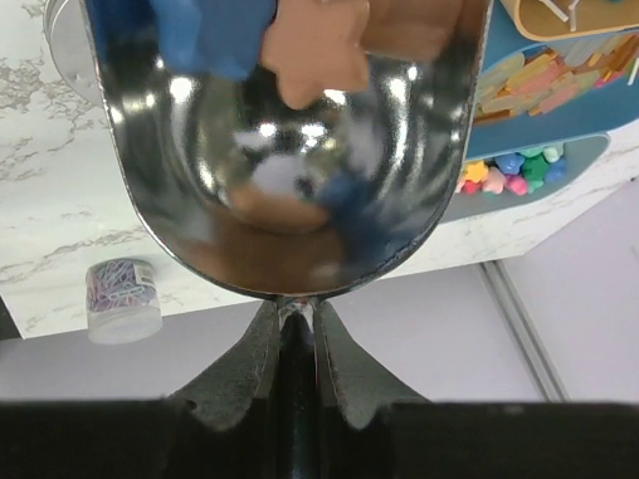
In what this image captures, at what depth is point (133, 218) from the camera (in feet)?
1.169

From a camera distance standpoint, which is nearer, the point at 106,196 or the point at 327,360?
the point at 327,360

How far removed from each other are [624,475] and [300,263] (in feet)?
0.335

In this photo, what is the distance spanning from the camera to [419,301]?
2.499 ft

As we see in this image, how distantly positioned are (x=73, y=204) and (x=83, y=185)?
22 mm

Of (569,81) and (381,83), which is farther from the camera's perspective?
(569,81)

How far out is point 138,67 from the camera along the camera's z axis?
0.375 ft

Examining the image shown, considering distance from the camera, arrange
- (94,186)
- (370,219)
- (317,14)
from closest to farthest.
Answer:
(317,14), (370,219), (94,186)

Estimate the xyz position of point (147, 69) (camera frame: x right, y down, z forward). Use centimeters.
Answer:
(-4.1, -4.0, 11.5)

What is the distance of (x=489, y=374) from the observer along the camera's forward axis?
2.424ft

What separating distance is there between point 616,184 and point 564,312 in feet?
0.688

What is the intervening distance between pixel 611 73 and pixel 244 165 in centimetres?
31.2

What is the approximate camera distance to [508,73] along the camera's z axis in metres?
0.304

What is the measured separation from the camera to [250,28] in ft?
0.368

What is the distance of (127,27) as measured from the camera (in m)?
0.108

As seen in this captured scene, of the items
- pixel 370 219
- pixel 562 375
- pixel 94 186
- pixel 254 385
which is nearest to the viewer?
pixel 254 385

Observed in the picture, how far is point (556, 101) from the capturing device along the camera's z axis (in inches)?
14.04

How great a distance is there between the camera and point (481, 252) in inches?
27.79

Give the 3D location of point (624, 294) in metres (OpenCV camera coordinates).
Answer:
(0.399, 0.073, 0.650)

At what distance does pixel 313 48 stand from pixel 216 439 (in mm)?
97

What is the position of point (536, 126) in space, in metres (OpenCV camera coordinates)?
(0.157, -0.082, 0.360)

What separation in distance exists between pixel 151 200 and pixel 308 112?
46mm

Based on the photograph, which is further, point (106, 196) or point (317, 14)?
point (106, 196)
